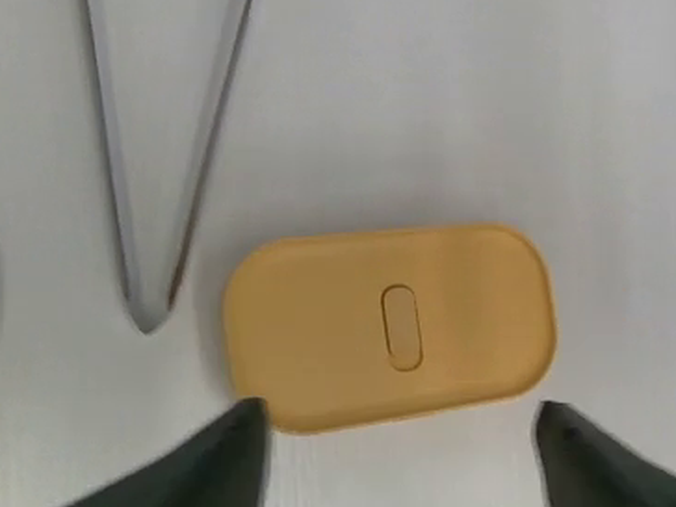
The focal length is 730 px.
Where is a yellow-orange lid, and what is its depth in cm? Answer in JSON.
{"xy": [374, 325], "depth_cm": 38.1}
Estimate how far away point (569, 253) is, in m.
0.487
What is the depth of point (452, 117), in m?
0.465
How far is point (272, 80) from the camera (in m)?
0.424
